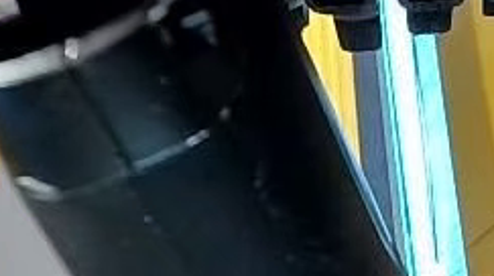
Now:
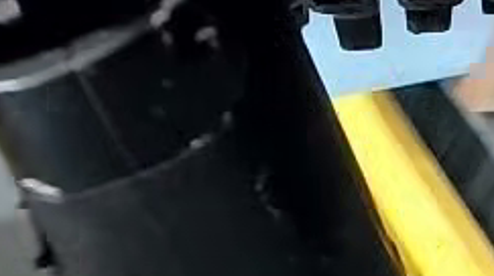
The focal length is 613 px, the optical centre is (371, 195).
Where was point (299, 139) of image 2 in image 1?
on the gripper
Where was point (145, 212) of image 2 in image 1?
on the gripper
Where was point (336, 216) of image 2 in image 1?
on the gripper
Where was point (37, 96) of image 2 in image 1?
on the gripper
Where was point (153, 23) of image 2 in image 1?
on the gripper
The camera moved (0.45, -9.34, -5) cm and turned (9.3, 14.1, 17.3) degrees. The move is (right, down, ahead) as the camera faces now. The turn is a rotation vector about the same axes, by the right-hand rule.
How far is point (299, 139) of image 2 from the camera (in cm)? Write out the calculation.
Match in image 1: it moves with the camera, so can't triangulate
Estimated depth ≈ 6.7 cm
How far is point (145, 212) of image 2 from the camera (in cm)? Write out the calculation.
Match in image 1: it moves with the camera, so can't triangulate
Estimated depth ≈ 6.1 cm
